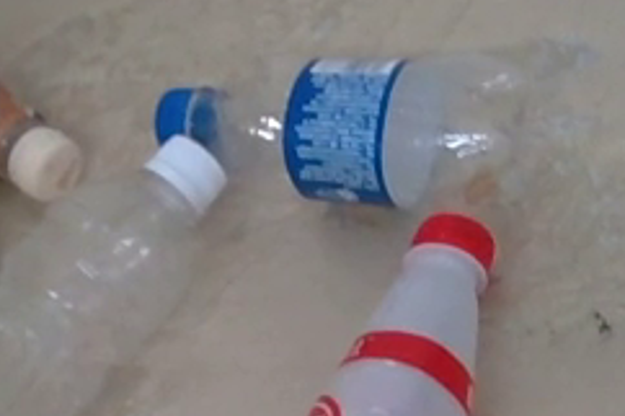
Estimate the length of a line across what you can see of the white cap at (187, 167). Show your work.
Physical span ≈ 2.9 cm
Opposite edges: (163, 147), (218, 194)
Apparent span = √((218 − 163)² + (194 − 147)²) = 72 px
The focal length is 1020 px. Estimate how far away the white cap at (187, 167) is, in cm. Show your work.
Distance from the camera = focal length × physical span / apparent span = 1020 × 2.9 / 72 = 41.1 cm
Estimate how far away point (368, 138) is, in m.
0.374
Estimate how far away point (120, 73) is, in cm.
52.1
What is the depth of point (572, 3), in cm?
44.4
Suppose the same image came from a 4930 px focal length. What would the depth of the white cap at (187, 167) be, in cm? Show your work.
Distance from the camera = focal length × physical span / apparent span = 4930 × 2.9 / 72 = 198.6 cm
